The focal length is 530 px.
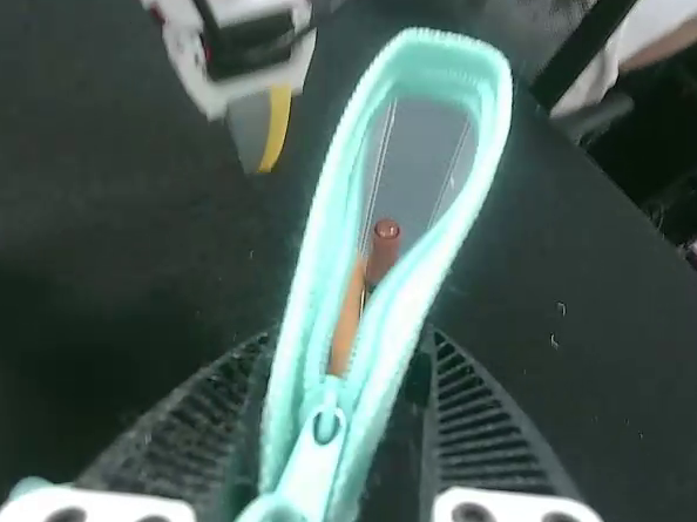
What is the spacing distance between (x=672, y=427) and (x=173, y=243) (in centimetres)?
34.8

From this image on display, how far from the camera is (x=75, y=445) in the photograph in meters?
0.243

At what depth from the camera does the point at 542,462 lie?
0.089 metres

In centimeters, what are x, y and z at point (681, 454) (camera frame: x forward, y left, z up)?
(35.8, -21.9, -12.7)

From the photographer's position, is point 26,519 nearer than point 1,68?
Yes

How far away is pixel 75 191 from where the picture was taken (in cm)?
30.3

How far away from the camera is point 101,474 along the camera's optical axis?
8.2cm

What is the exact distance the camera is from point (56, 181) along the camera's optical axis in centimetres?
30.2

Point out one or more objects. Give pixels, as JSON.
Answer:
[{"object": "brown pen", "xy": [366, 272]}, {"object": "zip slider", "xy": [324, 428]}, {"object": "teal-edged pouch", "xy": [432, 136]}]

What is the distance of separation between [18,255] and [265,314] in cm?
13.3

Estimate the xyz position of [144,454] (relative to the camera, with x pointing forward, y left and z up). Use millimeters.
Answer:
(87, 33, -32)

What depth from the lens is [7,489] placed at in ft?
0.746

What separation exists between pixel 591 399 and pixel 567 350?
0.034 metres

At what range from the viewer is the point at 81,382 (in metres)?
0.256

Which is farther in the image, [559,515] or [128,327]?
[128,327]

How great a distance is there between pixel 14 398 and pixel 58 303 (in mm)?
50

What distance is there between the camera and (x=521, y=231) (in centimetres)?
41.0

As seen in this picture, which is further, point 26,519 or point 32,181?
point 32,181
